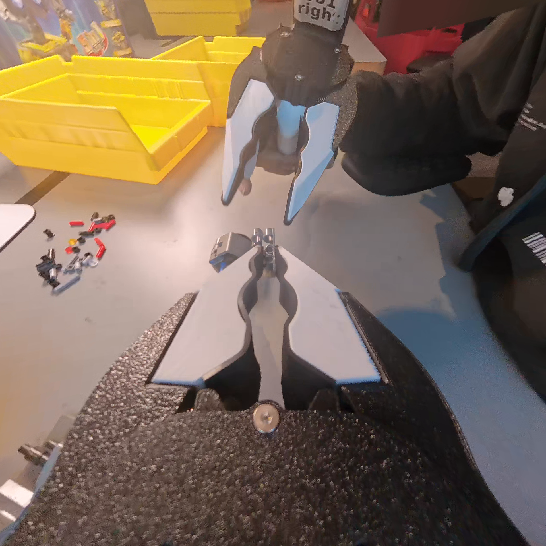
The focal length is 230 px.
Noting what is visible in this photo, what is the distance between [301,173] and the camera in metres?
0.17

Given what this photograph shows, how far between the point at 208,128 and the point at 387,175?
35.7 cm

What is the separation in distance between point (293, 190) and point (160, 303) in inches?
6.38

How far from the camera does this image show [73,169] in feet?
1.17

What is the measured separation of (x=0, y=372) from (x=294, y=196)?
0.888ft

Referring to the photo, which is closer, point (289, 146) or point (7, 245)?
point (289, 146)

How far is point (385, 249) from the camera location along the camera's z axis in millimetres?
260

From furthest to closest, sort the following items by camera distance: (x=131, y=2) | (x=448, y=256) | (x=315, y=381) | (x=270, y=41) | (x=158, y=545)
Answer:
(x=131, y=2), (x=448, y=256), (x=270, y=41), (x=315, y=381), (x=158, y=545)

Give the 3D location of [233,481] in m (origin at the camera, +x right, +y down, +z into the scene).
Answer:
(-0.007, 0.039, 0.043)

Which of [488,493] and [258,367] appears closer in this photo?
[488,493]

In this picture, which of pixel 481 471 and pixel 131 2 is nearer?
pixel 481 471

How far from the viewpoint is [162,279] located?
23.9 cm

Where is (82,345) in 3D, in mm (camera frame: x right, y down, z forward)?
(-163, 62, 197)

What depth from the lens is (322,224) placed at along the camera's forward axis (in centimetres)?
28.7

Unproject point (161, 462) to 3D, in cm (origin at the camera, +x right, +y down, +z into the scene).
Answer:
(-2.2, 3.7, 4.5)

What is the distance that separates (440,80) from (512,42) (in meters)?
0.06

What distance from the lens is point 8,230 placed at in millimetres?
281

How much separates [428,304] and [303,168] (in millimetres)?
171

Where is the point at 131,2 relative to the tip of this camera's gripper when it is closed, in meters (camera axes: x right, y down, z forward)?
(-0.420, -0.788, 0.526)

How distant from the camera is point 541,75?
19.5cm

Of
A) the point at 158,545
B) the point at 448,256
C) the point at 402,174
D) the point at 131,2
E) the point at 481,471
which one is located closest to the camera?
the point at 158,545

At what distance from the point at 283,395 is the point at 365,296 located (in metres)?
0.12

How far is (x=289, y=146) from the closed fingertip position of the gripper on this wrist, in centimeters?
12.4

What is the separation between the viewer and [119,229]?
11.24 inches

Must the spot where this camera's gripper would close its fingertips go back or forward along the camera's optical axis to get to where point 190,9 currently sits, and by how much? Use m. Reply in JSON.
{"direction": "forward", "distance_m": 0.539}

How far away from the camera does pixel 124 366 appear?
6.7 centimetres

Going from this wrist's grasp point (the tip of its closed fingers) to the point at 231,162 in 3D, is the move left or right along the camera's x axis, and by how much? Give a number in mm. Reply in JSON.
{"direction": "left", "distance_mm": 30}
